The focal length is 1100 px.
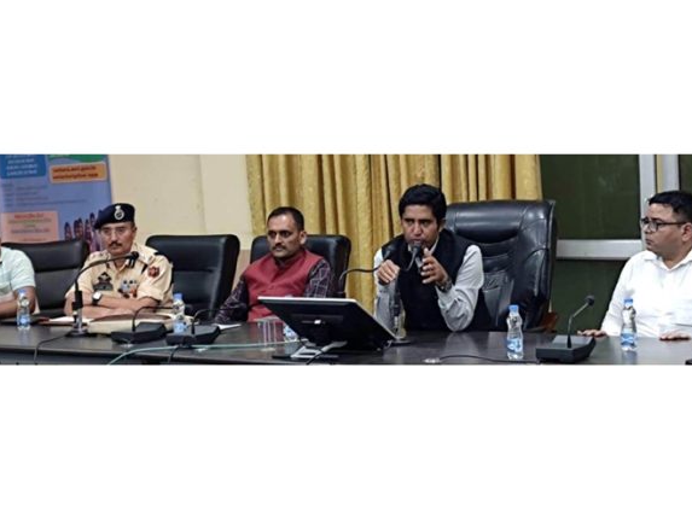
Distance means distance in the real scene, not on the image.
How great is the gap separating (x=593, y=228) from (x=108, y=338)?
238 cm

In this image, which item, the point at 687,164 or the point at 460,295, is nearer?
the point at 460,295

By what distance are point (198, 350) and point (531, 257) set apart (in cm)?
128

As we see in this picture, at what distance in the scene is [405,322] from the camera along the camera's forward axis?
395 centimetres

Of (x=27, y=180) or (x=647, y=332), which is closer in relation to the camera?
(x=647, y=332)

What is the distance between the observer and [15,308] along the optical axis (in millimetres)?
4699

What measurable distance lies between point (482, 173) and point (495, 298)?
100cm

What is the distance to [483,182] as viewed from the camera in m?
4.91

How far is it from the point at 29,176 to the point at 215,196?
141 cm

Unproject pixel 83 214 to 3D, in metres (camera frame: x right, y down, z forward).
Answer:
(-1.49, -0.26, 6.25)

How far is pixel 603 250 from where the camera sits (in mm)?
5027

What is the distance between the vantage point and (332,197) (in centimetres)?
533

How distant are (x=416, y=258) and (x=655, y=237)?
82 cm

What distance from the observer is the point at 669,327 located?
3559 mm

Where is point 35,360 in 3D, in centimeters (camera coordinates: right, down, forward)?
(-103, 33, 364)

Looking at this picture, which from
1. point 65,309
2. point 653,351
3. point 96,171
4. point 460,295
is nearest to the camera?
point 653,351

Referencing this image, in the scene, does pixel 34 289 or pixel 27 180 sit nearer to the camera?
pixel 34 289

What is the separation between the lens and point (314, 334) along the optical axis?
130 inches

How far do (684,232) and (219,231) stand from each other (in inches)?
110

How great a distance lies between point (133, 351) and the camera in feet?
11.4

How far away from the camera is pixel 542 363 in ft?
9.79

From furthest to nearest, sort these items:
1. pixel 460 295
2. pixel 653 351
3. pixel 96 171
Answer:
pixel 96 171, pixel 460 295, pixel 653 351

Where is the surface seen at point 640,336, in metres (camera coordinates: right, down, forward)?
(0.95, 0.25, 3.53)
